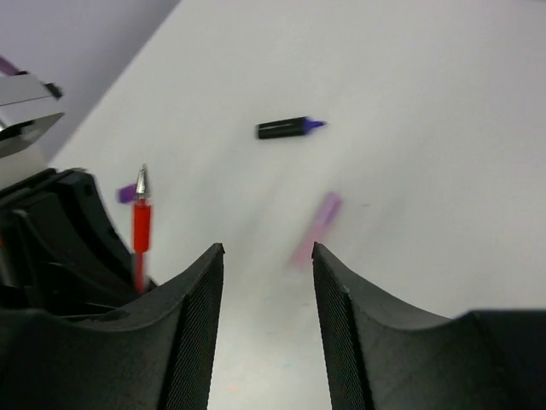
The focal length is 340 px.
Which way must the red pen seen at (x=141, y=205) move to be centred horizontally in the photo, right or left?
right
Should the robot move its gripper left or right to line up with the pink pen seen at (x=330, y=205)?
right
Would a person carrying the pink pen seen at (x=330, y=205) over to the purple cap seen at (x=125, y=194) have to move it toward the right or the left side of the photo?
left
What depth direction, closer to the camera or farther from it, takes the red pen seen at (x=141, y=205) to the purple cap seen at (x=125, y=194)?
farther
If the red pen seen at (x=141, y=205) stays put, does the pink pen seen at (x=330, y=205) need a nudge closer to the camera or farther from the camera to meet it?
closer
